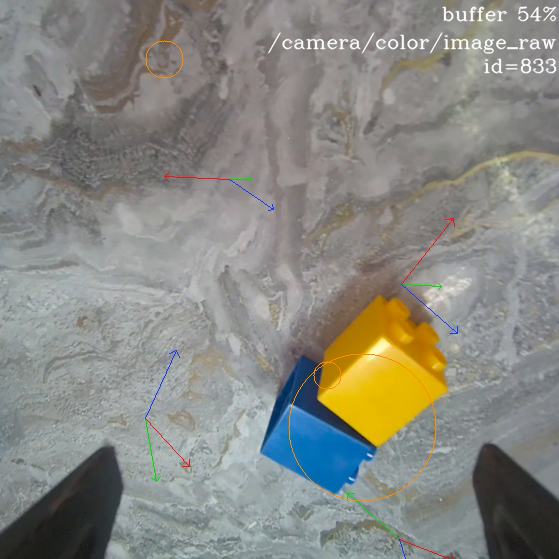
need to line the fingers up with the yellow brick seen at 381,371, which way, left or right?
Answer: right
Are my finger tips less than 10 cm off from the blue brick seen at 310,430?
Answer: yes
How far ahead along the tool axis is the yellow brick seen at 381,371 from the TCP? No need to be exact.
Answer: 4 cm
